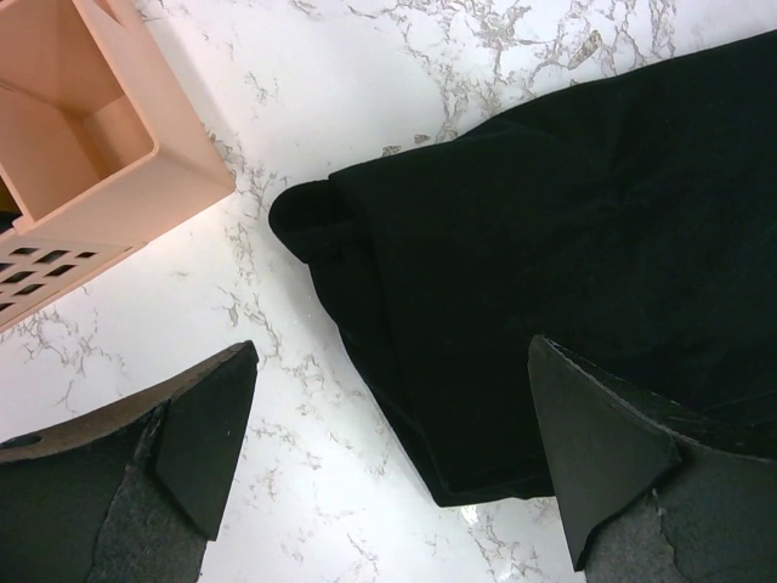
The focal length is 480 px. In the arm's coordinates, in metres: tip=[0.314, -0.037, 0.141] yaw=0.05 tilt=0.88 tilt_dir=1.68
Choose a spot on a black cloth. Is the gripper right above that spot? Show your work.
Black cloth: at (600, 219)
Where the gripper would land: (406, 329)
Offset right in the image ≈ 0.098 m
Offset up in the image ≈ 0.055 m
Image right, in the arm's axes = (cos(yaw), sin(yaw)) = (cos(0.05), sin(0.05)) = (0.999, 0.050)
Image up, in the arm's axes = (-sin(yaw), cos(yaw)) = (-0.050, 0.999)
Move = offset right · image right + offset up · image up = 0.098 · (0.999, 0.050) + 0.055 · (-0.050, 0.999) = (0.095, 0.060) m
Goal = tip + move = (0.314, -0.037) + (0.095, 0.060) = (0.409, 0.023) m
Length of the move = √(0.095² + 0.060²) = 0.112 m
Lined up (within 0.02 m)? 0.112 ≥ 0.02, so no
